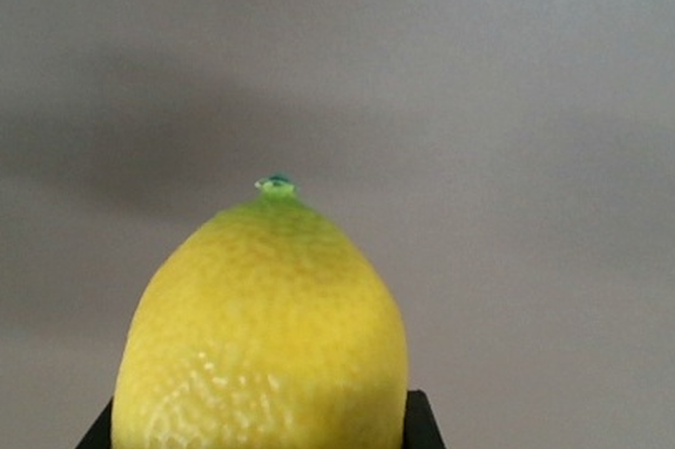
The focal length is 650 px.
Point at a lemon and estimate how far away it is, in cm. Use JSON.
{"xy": [261, 386], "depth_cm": 11.2}
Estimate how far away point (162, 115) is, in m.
0.309
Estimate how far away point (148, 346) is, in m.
0.124
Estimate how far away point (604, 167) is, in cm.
31.1
